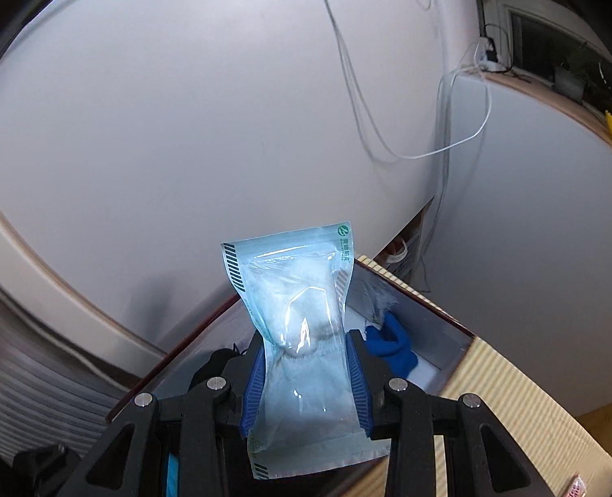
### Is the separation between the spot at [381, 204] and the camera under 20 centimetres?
nope

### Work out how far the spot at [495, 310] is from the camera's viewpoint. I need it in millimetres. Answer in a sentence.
The camera sees the spot at [495, 310] at a depth of 573 millimetres.

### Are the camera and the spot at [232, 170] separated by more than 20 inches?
nope

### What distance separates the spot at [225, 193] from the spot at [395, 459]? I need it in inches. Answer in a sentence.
The spot at [225, 193] and the spot at [395, 459] are 8.4 inches apart.

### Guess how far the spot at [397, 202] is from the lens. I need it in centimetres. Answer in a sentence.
The spot at [397, 202] is at a depth of 43.8 centimetres.

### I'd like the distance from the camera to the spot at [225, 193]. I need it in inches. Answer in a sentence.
The spot at [225, 193] sits 8.1 inches from the camera.

